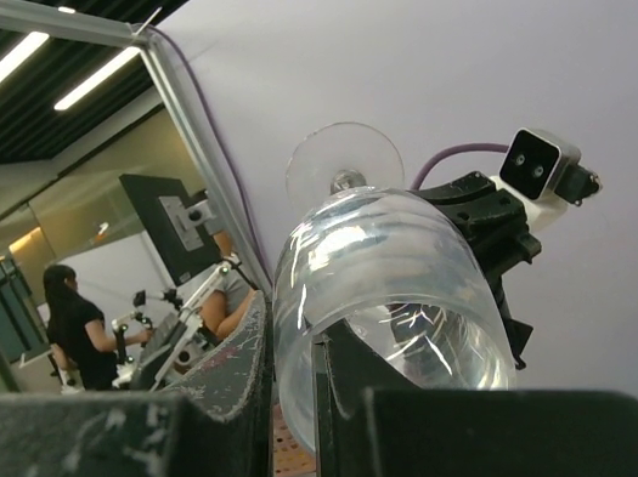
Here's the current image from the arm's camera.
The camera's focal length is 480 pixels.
- What depth does the camera see pixel 321,243 at? Use a full sentence.
- From where the picture was taken, pixel 321,243 is about 14.0 cm away.
- What is the depth value of pixel 317,310? Use a full sentence.
- Pixel 317,310 is at a depth of 11.9 cm.
- Give me the range from the camera to pixel 52,302. Use a full sentence.
- The distance from the camera to pixel 52,302 comes out to 307.9 cm.
- What's the spatial distance between pixel 317,310 and pixel 399,60? Use a full sentence.
- Measured point to point, pixel 317,310 and pixel 399,60 are 70.1 cm apart.
- what is distance of pixel 164,339 to the camera
Use a full sentence.
- Looking through the camera, pixel 164,339 is about 88.0 cm away.
- I need to know if pixel 594,149 is closer than 30 cm to the camera. Return a boolean.
- False
- How far off is pixel 399,60 from whoever took this picture? Use a full sentence.
- From the viewpoint of this photo, pixel 399,60 is 74.2 cm away.
